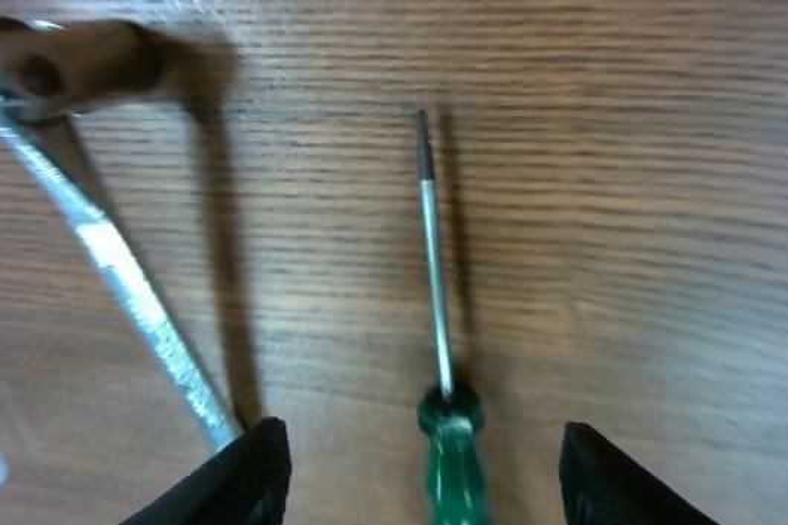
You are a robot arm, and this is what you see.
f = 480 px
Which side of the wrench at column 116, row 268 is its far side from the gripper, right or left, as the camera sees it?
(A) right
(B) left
B
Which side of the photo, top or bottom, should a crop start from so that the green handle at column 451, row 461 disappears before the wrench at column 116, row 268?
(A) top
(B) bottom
B
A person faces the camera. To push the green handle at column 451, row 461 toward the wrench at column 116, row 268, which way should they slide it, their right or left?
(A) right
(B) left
A
